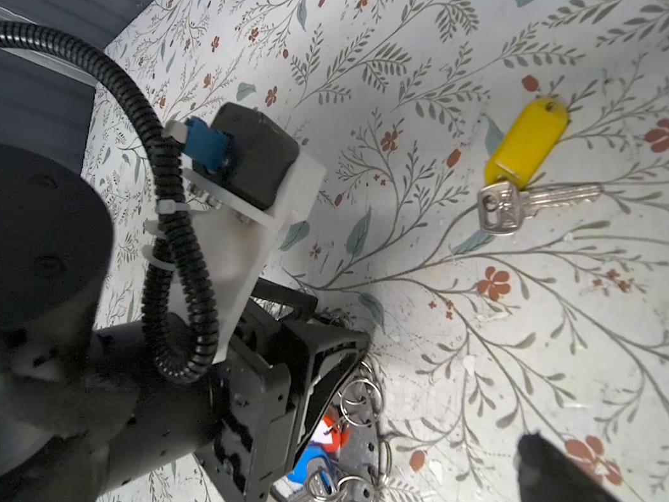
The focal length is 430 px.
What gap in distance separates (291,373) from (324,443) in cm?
10.5

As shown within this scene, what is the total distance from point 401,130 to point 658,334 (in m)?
0.160

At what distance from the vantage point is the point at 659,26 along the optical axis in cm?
18.6

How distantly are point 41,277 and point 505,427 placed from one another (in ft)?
0.645

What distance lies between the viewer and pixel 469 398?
22.0cm

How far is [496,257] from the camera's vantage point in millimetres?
220

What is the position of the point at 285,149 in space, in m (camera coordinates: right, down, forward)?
(-0.020, -0.038, 0.165)

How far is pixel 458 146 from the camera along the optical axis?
242 millimetres

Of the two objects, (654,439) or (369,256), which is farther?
(369,256)

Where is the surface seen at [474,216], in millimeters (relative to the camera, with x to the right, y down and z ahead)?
(73, -18, 231)

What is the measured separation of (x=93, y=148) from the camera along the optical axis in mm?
683

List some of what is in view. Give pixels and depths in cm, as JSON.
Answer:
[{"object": "yellow-tagged key", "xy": [528, 154], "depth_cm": 21.2}]

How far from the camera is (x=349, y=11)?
315 millimetres

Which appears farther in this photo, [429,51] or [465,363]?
[429,51]

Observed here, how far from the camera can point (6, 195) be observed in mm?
98

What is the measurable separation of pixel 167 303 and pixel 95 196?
0.063 m

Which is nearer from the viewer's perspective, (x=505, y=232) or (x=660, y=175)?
(x=660, y=175)

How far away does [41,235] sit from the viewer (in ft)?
0.313
